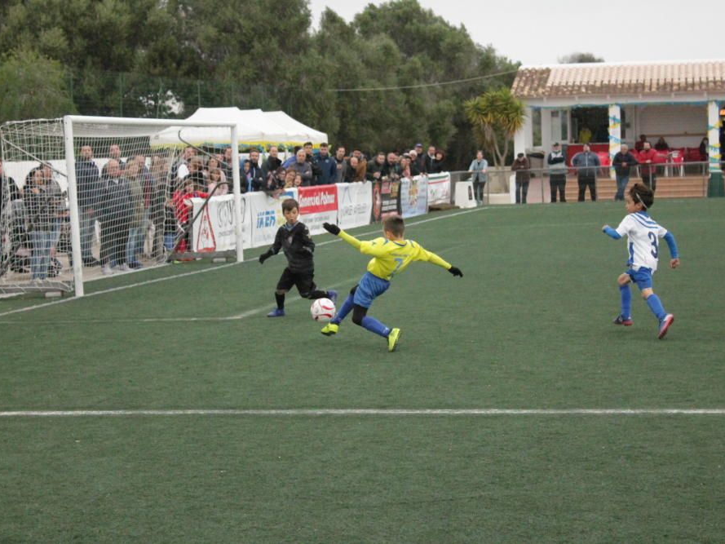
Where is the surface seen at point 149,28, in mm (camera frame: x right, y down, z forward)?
(-9462, -10804, 49854)

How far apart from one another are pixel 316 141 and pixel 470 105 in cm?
1577

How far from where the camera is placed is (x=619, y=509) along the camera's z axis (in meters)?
5.32

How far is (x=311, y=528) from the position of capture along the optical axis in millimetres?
5176

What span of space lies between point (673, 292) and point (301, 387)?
20.8 ft

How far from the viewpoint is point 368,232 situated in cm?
2420

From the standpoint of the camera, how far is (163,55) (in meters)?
50.8

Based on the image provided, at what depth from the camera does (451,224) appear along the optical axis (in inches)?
1034

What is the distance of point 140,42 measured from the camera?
5017 cm

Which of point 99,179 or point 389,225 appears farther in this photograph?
point 99,179

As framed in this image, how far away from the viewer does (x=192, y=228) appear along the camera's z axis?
19.4 metres

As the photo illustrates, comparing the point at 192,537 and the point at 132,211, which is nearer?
the point at 192,537

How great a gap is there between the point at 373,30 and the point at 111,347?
7085 cm

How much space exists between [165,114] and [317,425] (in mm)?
30204

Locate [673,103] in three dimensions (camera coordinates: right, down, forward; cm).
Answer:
(1184, -643, 4271)

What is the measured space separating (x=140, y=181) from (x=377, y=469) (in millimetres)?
12676

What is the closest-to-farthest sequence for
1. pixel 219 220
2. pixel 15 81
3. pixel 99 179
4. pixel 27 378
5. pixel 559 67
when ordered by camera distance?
pixel 27 378
pixel 99 179
pixel 219 220
pixel 15 81
pixel 559 67

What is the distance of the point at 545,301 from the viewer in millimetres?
12709

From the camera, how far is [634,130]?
4518 cm

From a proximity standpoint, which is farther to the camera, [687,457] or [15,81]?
[15,81]

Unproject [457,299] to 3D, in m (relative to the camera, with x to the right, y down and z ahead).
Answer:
(1.11, 0.32, 13.10)

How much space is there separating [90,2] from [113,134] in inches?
1282

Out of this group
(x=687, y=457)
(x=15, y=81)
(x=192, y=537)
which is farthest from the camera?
(x=15, y=81)
